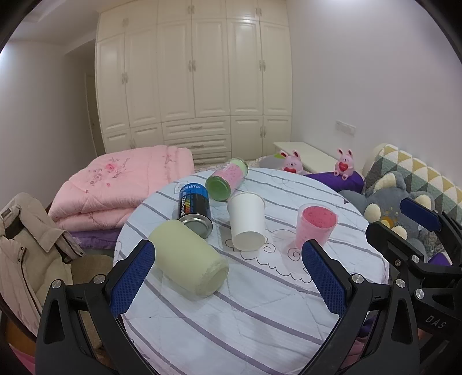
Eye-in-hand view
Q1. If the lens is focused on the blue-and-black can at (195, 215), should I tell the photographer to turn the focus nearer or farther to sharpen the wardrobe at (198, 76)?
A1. Farther

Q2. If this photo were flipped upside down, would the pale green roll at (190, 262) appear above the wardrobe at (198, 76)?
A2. Yes

